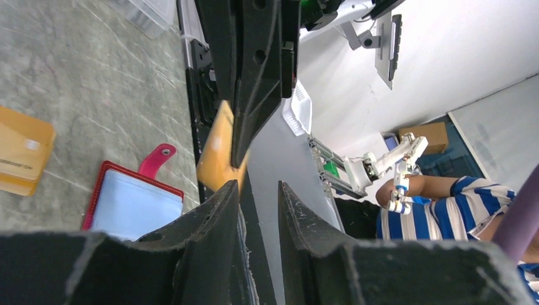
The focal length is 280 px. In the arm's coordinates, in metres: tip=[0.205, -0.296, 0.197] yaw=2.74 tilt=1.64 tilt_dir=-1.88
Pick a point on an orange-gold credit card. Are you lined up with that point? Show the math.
Orange-gold credit card: pixel (216, 171)
Spot straight below the gripper: (89, 271)
Offset right in the picture ≈ -0.006 m (measured in the arm's xy plane; from this camera angle, the point appears right of the landing spot)
Offset up in the picture ≈ 0.025 m
Picture right, in the arm's axes = (cos(yaw), sin(yaw)) = (cos(2.74), sin(2.74)) = (-0.920, 0.391)
Picture up, in the arm's axes = (-sin(yaw), cos(yaw)) = (-0.391, -0.920)
Move = offset right * picture right + offset up * picture up = -0.006 * (-0.920, 0.391) + 0.025 * (-0.391, -0.920) = (-0.004, -0.025) m
New position = tip + move = (0.205, -0.296) + (-0.004, -0.025) = (0.201, -0.321) m
Distance to move = sqrt((-0.004)^2 + (-0.025)^2) = 0.025 m
Lined up (within 0.02 m)? 0.025 >= 0.02, so no
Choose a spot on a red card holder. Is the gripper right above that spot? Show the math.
Red card holder: pixel (161, 154)
Spot straight below the gripper: (89, 271)
Offset right in the picture ≈ 0.005 m
Offset up in the picture ≈ 0.131 m
Picture right, in the arm's axes = (cos(yaw), sin(yaw)) = (cos(2.74), sin(2.74)) = (-0.920, 0.391)
Picture up, in the arm's axes = (-sin(yaw), cos(yaw)) = (-0.391, -0.920)
Move = offset right * picture right + offset up * picture up = 0.005 * (-0.920, 0.391) + 0.131 * (-0.391, -0.920) = (-0.056, -0.119) m
New position = tip + move = (0.205, -0.296) + (-0.056, -0.119) = (0.149, -0.415) m
Distance to move = sqrt((-0.056)^2 + (-0.119)^2) = 0.132 m
Lined up (within 0.02 m)? 0.132 >= 0.02, so no
